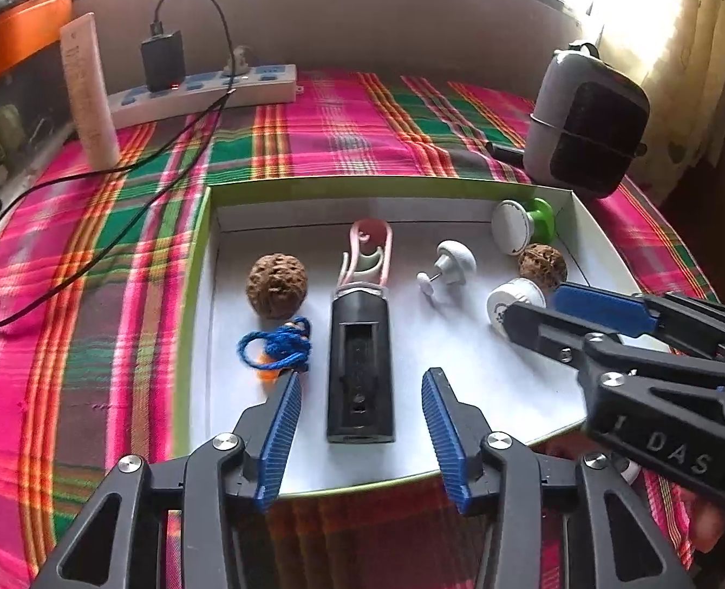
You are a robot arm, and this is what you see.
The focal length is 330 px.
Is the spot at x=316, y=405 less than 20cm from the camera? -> yep
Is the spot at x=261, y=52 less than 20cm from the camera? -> nope
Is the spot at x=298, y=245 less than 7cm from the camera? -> nope
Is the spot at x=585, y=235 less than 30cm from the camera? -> yep
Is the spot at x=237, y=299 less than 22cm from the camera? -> yep
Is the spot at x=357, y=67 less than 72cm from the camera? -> yep
